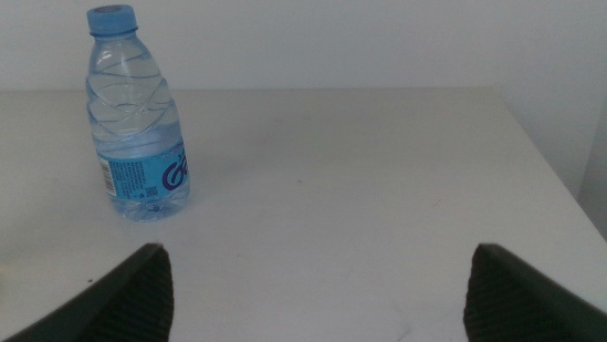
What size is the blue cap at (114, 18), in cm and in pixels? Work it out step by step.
Physical span ~ 3.0 cm
Edges: (88, 23), (134, 16)
Apparent span = sqrt((134 - 88)**2 + (23 - 16)**2) = 47 px
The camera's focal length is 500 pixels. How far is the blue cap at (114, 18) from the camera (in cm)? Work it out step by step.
Depth = focal length * physical span / apparent span = 500 * 3.0 / 47 = 31.9 cm
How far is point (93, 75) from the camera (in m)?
0.356
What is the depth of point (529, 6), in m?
0.585
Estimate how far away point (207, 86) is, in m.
0.659
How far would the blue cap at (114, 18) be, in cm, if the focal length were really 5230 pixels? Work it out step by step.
Depth = focal length * physical span / apparent span = 5230 * 3.0 / 47 = 333.8 cm
